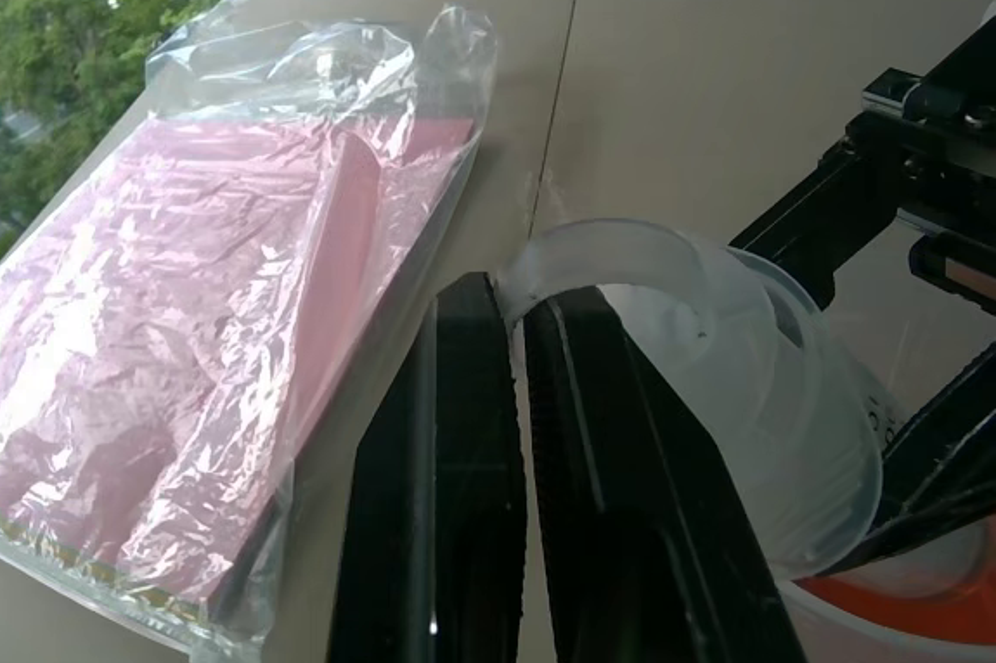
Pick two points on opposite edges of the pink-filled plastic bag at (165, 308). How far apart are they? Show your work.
True span ~ 32.0 cm
Endpoints: (47, 581), (288, 28)
Apparent span = sqrt((288 - 47)**2 + (581 - 28)**2) = 603 px
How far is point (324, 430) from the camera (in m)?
0.29
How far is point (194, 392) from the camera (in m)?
0.30
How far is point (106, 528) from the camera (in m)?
0.27
